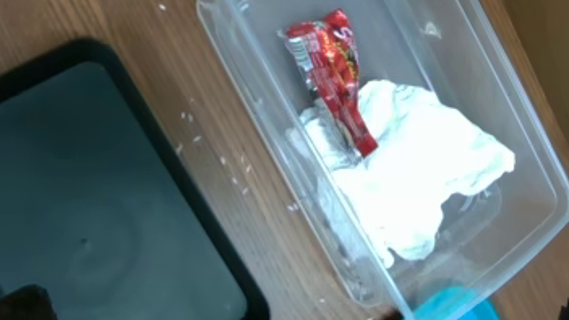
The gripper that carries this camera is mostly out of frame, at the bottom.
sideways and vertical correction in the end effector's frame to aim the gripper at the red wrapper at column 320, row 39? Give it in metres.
0.008 m to the right, then 0.064 m down.
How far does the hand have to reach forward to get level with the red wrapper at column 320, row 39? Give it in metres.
0.387 m.
